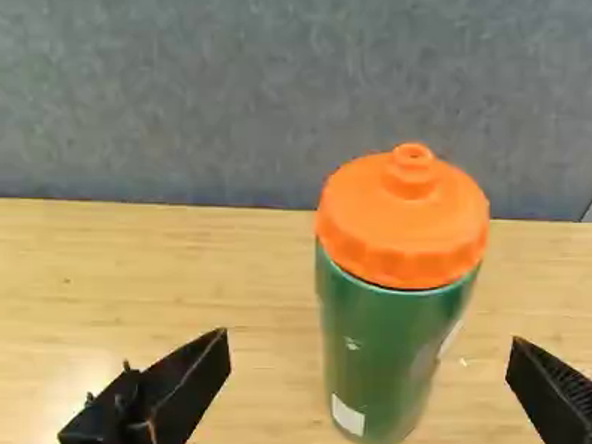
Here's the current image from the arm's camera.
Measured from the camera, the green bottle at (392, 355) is 14.4 cm away.
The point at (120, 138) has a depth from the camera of 45.7 cm.
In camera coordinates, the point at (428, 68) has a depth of 34.4 cm.
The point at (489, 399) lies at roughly 24.5 cm from the camera.
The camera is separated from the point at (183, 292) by 36.8 cm.
